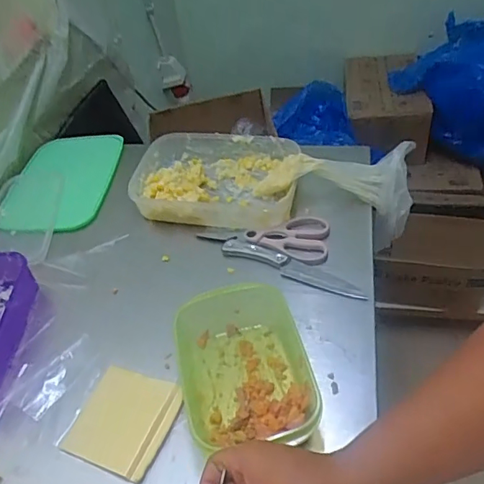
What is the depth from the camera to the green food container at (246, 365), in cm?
54.5
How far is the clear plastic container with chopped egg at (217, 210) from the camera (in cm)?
77.8
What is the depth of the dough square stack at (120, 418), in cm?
54.3
